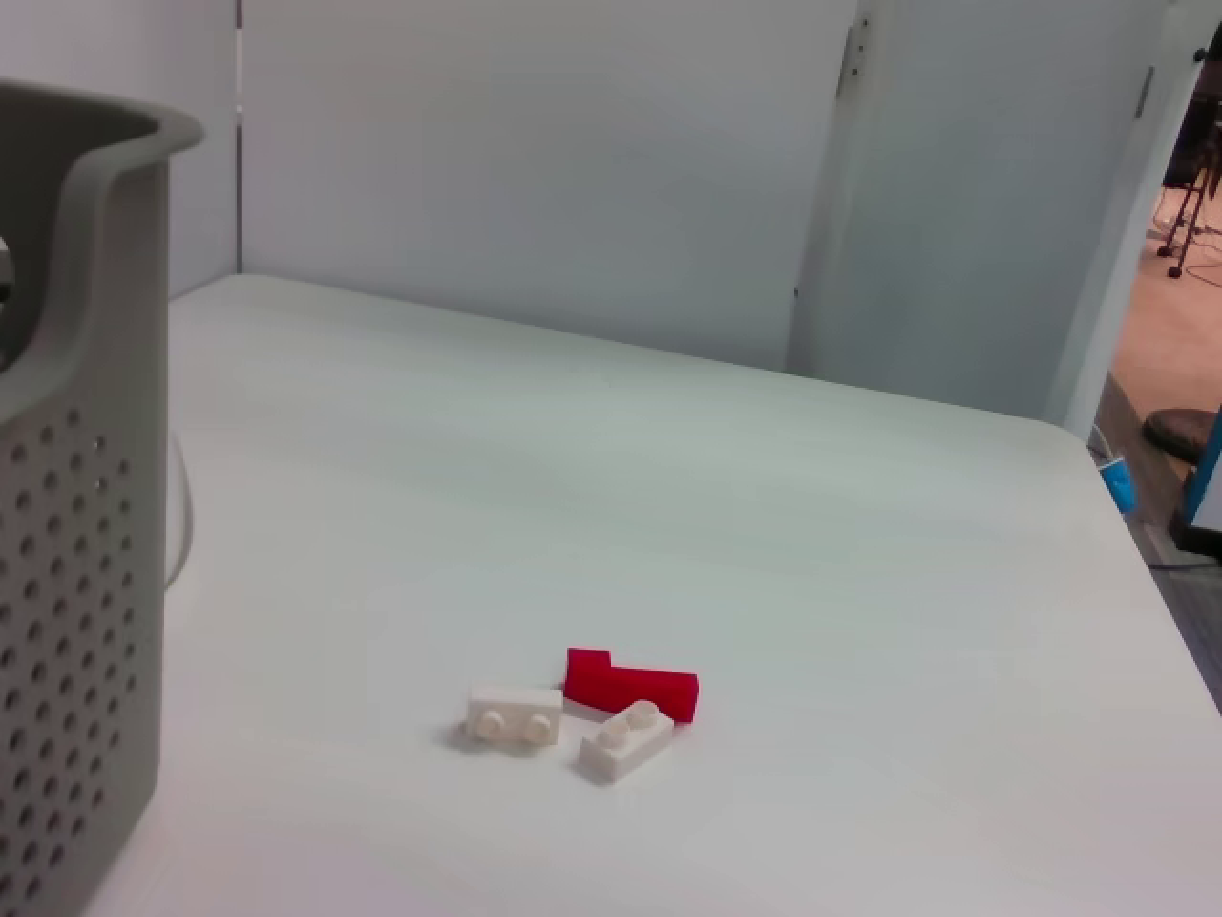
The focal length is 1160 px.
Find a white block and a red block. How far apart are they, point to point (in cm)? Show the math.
White block: at (503, 715), depth ≈ 38.8 cm
Red block: at (596, 682), depth ≈ 41.1 cm
Difference across the image ≈ 3.2 cm
Depth difference = 41.1 − 38.8 = 2.3 cm
Straight-line distance = √(difference across the image² + depth difference²) = √(3.2² + 2.3²) = 3.9 cm
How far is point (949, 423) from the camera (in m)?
0.739
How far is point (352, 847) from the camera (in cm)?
33.9
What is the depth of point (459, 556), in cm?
50.4
